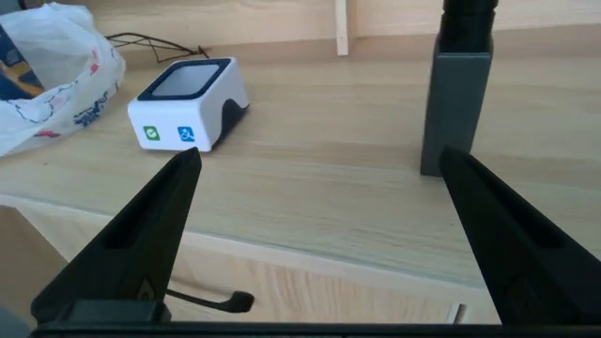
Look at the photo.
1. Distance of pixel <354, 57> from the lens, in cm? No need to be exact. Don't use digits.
forty-nine centimetres
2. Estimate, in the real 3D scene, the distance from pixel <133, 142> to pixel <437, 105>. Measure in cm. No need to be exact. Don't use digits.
thirty-four centimetres
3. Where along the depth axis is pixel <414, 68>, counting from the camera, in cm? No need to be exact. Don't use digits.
forty-two centimetres
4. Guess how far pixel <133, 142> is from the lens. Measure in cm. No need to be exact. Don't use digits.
thirty-eight centimetres
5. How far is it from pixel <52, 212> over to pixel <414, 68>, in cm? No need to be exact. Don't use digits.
forty-five centimetres
